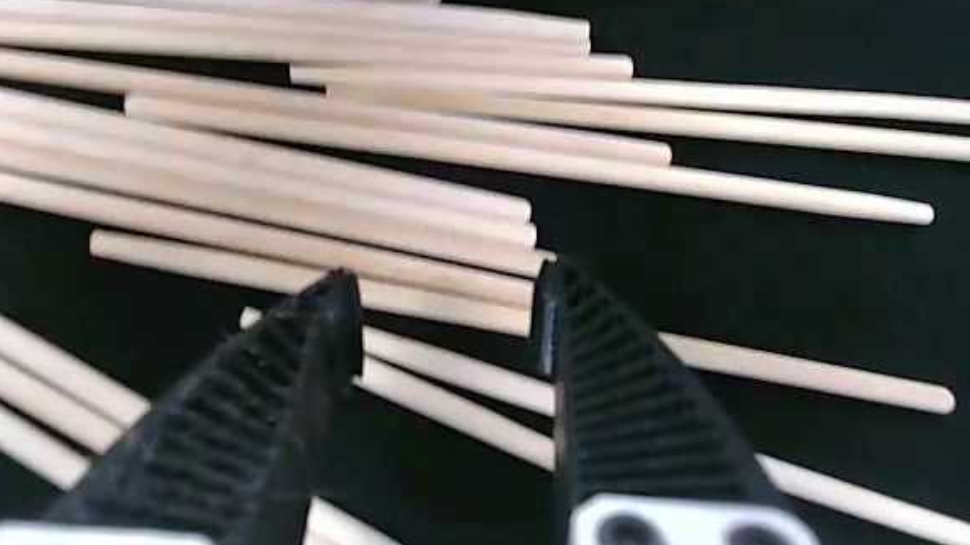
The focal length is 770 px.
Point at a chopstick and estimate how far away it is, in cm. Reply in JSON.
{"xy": [253, 122], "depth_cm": 17.2}
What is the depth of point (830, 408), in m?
0.17
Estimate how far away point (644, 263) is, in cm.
17.7
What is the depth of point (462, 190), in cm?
17.2
